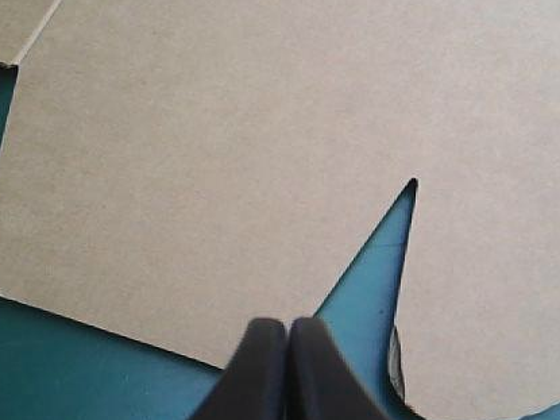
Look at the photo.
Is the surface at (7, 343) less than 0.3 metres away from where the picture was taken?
yep
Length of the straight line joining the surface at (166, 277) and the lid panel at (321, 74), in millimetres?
Around 115 millimetres, point to point.
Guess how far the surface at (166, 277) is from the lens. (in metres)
0.253 metres.
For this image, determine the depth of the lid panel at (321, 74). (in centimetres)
About 29.8 centimetres.
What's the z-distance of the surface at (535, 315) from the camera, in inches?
The surface at (535, 315) sits about 10.0 inches away.
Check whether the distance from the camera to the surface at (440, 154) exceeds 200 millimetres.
yep
